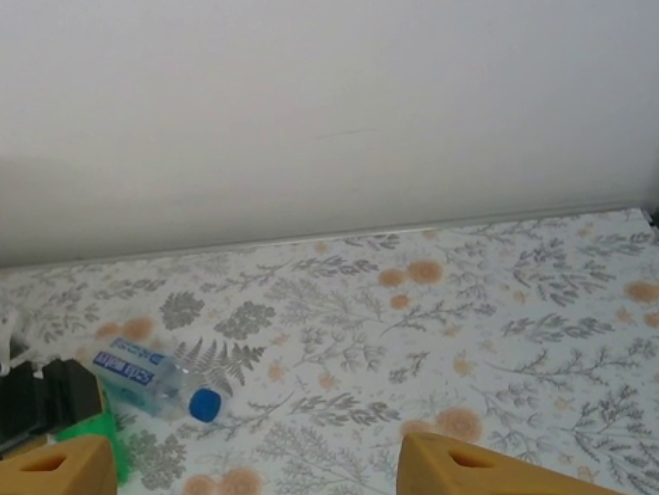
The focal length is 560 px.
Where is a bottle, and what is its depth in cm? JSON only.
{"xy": [146, 378], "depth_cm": 56.7}
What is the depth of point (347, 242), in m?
0.726
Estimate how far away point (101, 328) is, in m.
0.711
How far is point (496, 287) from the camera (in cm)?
62.7
